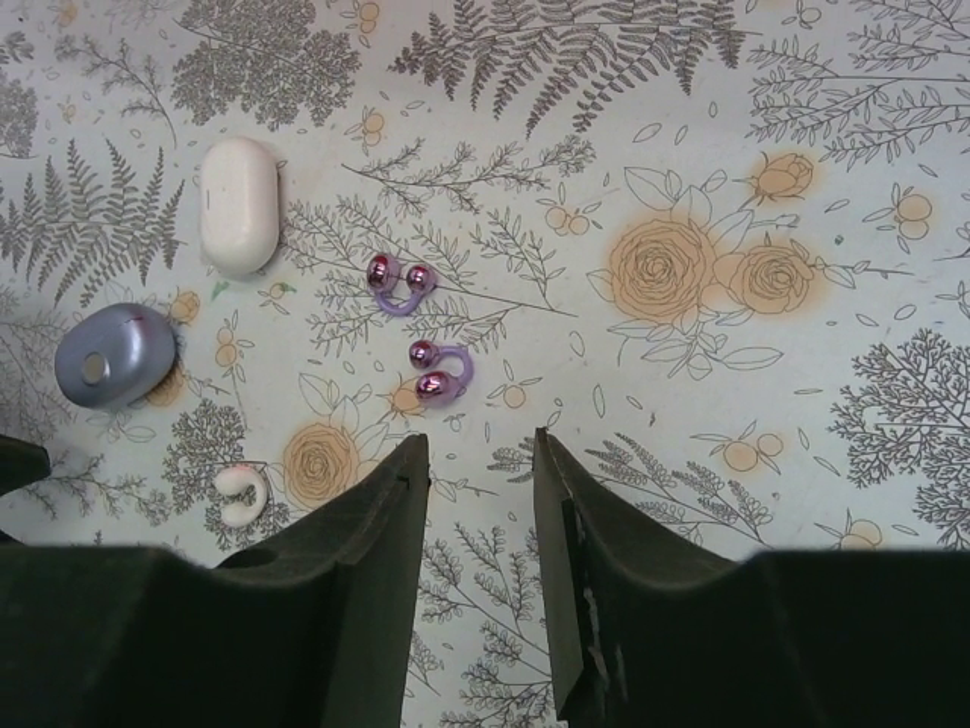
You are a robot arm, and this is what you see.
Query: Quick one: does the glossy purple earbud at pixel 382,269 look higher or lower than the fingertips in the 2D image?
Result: In the 2D image, the glossy purple earbud at pixel 382,269 appears higher than the fingertips.
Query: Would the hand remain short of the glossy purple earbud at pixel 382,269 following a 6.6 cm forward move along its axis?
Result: yes
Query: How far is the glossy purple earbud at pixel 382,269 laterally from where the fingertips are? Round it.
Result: Roughly 4 cm left.
